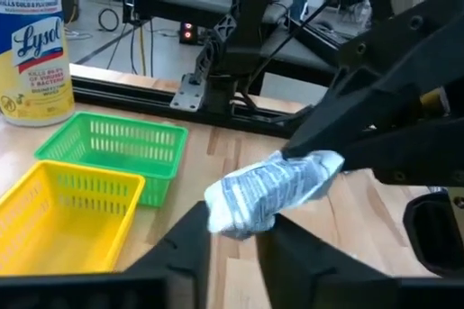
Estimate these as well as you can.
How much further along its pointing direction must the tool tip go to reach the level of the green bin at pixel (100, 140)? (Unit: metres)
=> That'd be 0.299 metres.
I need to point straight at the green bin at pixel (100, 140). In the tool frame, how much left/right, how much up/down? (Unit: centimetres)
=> Move the gripper 16.5 centimetres to the left and 5.3 centimetres down.
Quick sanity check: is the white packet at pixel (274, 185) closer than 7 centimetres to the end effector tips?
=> yes
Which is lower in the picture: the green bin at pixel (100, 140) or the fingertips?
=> The fingertips are lower in the picture.
